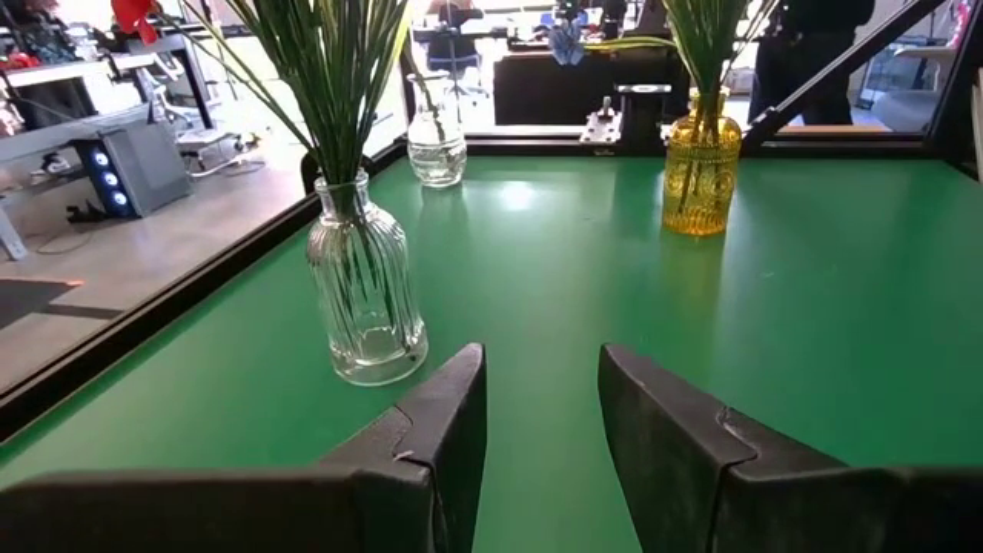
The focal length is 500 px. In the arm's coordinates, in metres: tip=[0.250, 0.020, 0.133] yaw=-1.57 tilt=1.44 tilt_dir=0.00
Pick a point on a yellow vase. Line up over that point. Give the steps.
Yellow vase: pixel (704, 145)
Where the gripper would land: below the image
Gap right in the image ≈ 0.171 m
Gap up in the image ≈ 0.355 m
Image right, in the arm's axes = (cos(yaw), sin(yaw)) = (cos(-1.57), sin(-1.57)) = (0.001, -1.000)
Image up, in the arm's axes = (-sin(yaw), cos(yaw)) = (1.000, 0.001)
Move = gap right * image right + gap up * image up = 0.171 * (0.001, -1.000) + 0.355 * (1.000, 0.001) = (0.355, -0.171) m
Goal = tip + move = (0.250, 0.020) + (0.355, -0.171) = (0.605, -0.151) m
Length of the move = sqrt(0.355^2 + (-0.171)^2) = 0.394 m
Lined up before the move (within 0.02 m)? 0.394 >= 0.02, so no
